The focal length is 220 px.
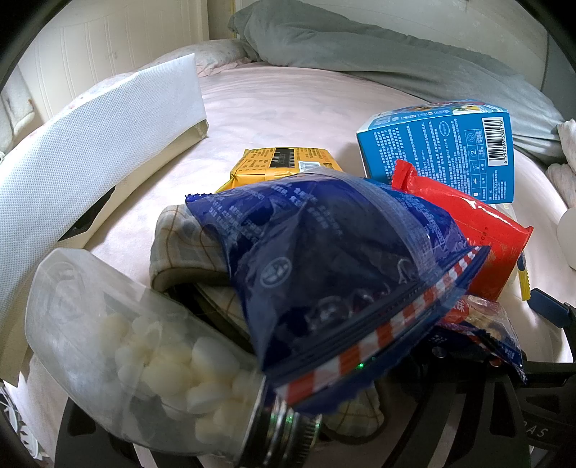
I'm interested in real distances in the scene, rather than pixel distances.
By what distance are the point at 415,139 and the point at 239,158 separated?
0.15 m

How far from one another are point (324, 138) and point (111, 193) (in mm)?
209

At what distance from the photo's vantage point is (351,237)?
0.05 metres

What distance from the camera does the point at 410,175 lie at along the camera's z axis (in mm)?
91

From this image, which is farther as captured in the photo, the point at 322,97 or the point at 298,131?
the point at 322,97

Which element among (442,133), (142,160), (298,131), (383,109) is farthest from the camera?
(383,109)

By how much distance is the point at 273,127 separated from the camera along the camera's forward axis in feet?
0.77

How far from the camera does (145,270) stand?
121 millimetres

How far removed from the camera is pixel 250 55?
0.68 metres

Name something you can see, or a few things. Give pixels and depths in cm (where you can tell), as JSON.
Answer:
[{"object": "white fabric bin", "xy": [90, 144]}, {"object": "dark blue snack bag", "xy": [324, 259], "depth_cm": 5.0}, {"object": "yellow packet", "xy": [284, 164], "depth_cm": 15.6}, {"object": "checked cloth", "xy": [187, 244]}]

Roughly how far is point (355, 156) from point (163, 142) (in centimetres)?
17.6

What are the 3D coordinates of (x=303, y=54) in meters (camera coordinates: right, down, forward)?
(0.037, -0.572, 0.483)

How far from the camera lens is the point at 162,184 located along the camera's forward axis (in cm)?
17.4

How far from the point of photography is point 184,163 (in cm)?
19.3

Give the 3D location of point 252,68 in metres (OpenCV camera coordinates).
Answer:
(-0.122, -0.559, 0.533)

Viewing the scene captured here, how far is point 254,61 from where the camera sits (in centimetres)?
69.5

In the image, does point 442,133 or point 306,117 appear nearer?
point 442,133

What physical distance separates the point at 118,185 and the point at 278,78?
46.2cm
